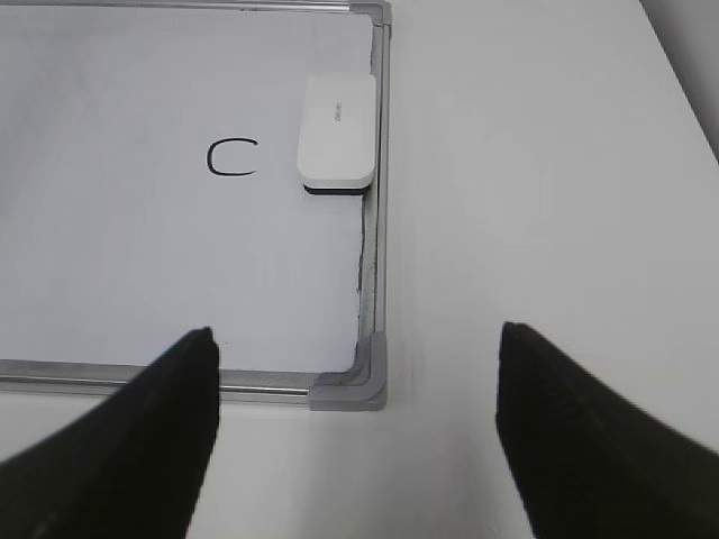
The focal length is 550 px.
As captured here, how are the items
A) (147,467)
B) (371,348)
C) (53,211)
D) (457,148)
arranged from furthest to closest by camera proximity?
(457,148)
(53,211)
(371,348)
(147,467)

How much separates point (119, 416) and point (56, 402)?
0.309 m

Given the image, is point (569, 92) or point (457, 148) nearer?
point (457, 148)

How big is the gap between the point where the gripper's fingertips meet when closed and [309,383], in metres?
0.224

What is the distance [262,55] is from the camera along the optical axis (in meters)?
0.543

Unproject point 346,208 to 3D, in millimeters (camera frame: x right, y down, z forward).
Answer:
(-12, -31, 424)

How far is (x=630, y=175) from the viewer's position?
0.455 metres

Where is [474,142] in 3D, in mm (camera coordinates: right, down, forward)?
(98, -93, 480)

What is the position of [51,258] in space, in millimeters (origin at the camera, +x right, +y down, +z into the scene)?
(-223, 7, 399)

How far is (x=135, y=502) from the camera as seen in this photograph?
0.077m

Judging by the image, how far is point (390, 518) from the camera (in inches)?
11.94

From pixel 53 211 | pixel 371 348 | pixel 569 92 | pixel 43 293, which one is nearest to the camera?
pixel 371 348

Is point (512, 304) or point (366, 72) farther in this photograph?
point (366, 72)

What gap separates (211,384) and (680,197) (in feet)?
1.441

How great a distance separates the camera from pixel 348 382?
1.101 ft

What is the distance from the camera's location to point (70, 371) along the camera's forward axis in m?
0.345

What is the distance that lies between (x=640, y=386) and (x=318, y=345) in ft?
0.668

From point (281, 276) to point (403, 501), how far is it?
165mm

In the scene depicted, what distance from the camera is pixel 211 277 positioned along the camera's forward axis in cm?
38.7

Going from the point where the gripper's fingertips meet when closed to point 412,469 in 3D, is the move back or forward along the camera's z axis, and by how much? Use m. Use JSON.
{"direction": "forward", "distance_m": 0.197}

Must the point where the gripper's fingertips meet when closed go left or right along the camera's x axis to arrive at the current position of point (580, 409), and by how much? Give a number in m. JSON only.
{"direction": "right", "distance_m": 0.035}

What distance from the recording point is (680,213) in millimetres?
431

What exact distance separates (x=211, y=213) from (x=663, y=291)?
33.2 cm

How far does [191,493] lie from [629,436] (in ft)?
0.248

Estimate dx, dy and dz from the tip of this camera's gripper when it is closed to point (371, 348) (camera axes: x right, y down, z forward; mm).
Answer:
(7, 38, 229)

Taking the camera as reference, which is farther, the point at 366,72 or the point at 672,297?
the point at 366,72

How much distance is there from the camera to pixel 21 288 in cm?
38.4
